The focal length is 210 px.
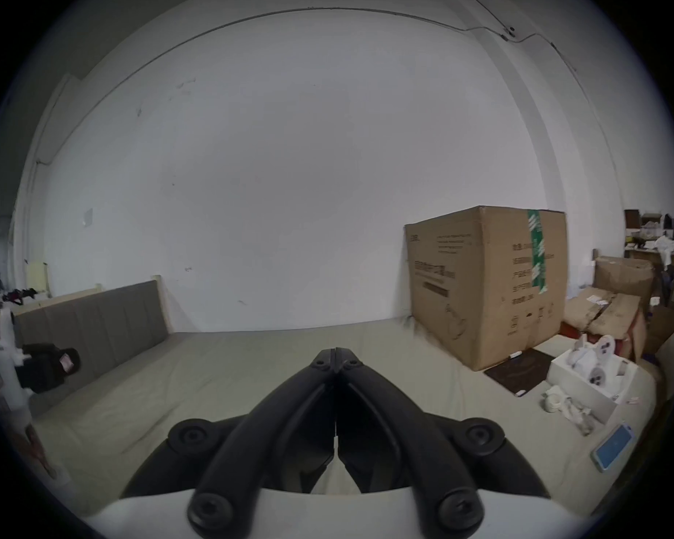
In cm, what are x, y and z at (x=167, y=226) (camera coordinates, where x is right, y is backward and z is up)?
(-105.8, -99.4, 26.7)

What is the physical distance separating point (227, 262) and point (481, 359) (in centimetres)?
122.5

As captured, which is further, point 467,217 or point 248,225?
point 248,225

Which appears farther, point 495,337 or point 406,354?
point 406,354

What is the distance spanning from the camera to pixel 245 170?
0.993 meters

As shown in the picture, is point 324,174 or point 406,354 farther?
point 324,174

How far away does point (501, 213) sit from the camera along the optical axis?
457mm

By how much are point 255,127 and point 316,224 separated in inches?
27.82

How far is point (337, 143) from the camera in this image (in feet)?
3.292

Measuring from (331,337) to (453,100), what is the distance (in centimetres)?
171.8

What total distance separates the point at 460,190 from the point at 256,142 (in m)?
1.237

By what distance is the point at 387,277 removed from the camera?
1.098m

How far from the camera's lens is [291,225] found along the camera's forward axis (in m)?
1.043

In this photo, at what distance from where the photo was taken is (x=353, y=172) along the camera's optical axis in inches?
40.44

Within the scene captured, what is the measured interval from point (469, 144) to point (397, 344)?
1.307m

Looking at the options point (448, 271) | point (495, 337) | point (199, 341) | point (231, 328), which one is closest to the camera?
point (495, 337)

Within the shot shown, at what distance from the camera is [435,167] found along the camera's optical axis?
103.7 cm

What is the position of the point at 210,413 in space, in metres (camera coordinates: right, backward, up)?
(-0.350, -0.413, -0.405)

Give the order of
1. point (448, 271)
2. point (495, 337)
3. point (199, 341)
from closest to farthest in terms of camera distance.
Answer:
point (495, 337) < point (448, 271) < point (199, 341)

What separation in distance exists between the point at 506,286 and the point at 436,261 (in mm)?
312

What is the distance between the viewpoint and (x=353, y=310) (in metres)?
1.105

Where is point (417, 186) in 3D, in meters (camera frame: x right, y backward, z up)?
(0.454, -1.048, 0.462)

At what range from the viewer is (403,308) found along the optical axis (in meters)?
1.120
